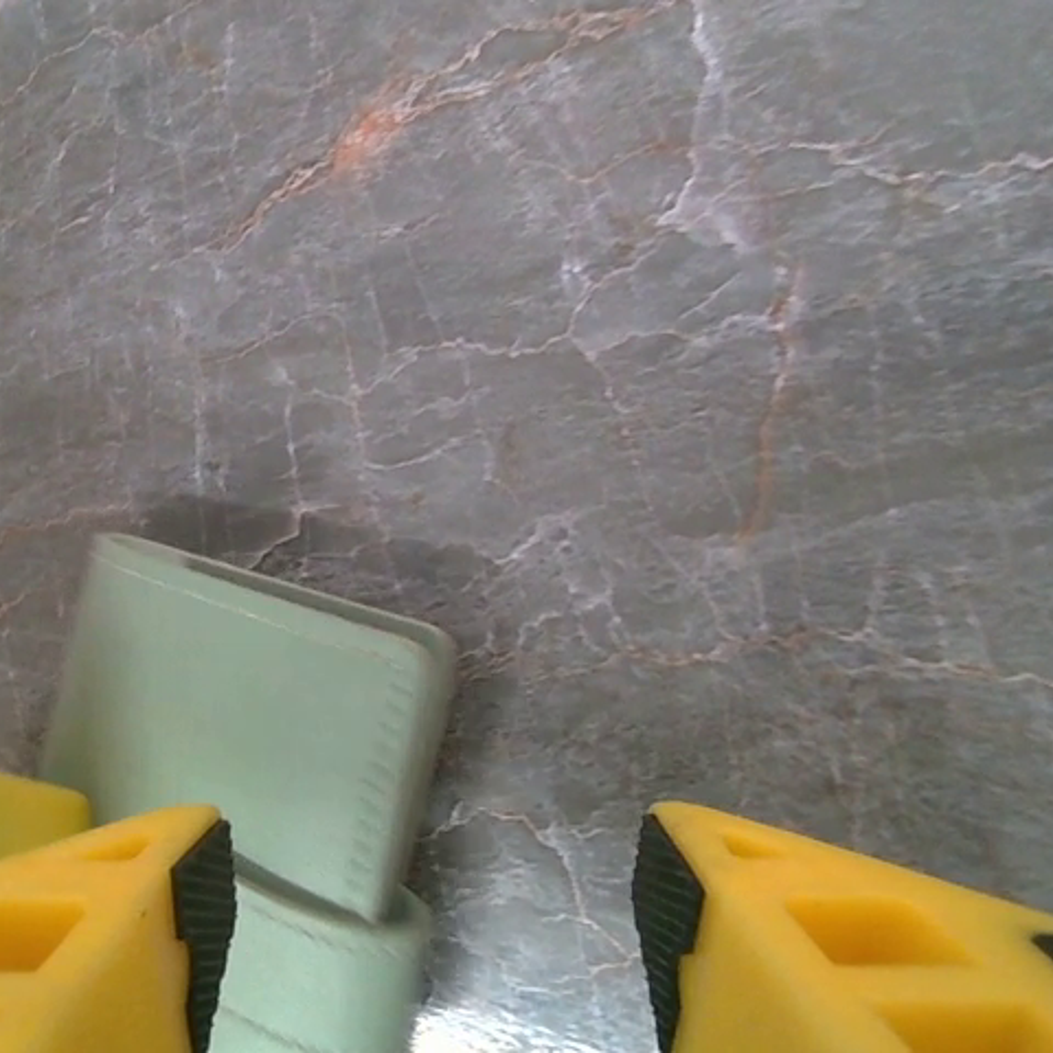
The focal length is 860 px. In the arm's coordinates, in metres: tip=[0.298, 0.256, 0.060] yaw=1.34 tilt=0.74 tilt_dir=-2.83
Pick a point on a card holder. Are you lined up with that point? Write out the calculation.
Card holder: pixel (246, 703)
Where the gripper would land if lowered vertically: (556, 786)
Offset right in the picture ~ -0.043 m
Offset up in the picture ~ 0.012 m
Picture right, in the arm's axes = (cos(yaw), sin(yaw)) = (cos(1.34), sin(1.34)) = (0.229, 0.973)
Picture up, in the arm's axes = (-sin(yaw), cos(yaw)) = (-0.973, 0.229)
Move = offset right * picture right + offset up * picture up = -0.043 * (0.229, 0.973) + 0.012 * (-0.973, 0.229) = (-0.022, -0.039) m
Goal = tip + move = (0.298, 0.256) + (-0.022, -0.039) = (0.276, 0.217) m
Length of the move = sqrt((-0.022)**2 + (-0.039)**2) = 0.045 m
Lined up (within 0.02 m)? 0.045 >= 0.02, so no
